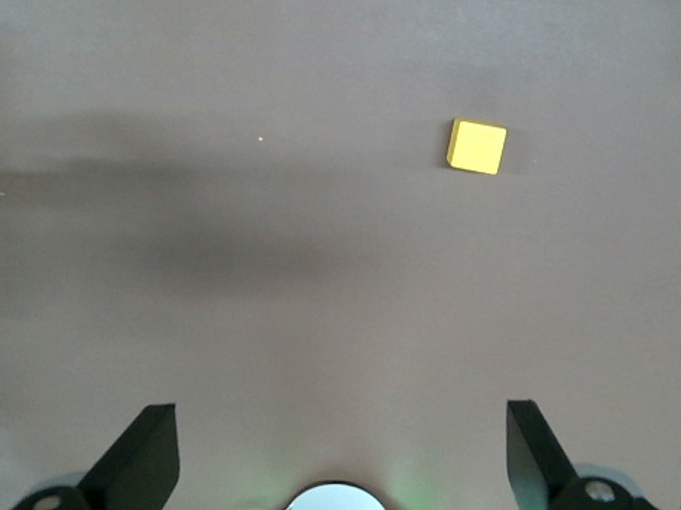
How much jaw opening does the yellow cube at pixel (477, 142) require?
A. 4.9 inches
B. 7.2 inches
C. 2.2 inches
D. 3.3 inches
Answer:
C
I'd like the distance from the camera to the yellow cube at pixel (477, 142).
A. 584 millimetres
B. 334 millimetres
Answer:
A
